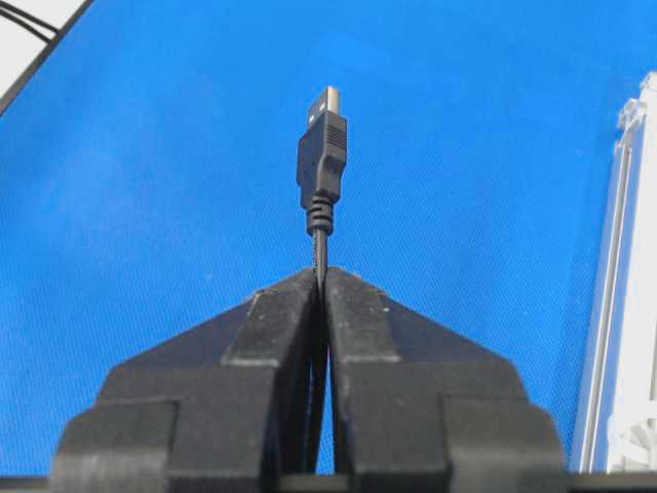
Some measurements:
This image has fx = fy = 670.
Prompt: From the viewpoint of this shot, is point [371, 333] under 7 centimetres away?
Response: no

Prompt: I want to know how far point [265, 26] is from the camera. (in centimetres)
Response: 31.8 centimetres

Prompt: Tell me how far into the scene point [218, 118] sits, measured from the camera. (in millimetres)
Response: 288 millimetres

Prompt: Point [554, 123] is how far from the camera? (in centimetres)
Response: 30.5 centimetres

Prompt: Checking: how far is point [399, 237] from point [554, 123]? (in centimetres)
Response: 9.9 centimetres

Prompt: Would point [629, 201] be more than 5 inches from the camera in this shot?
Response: yes

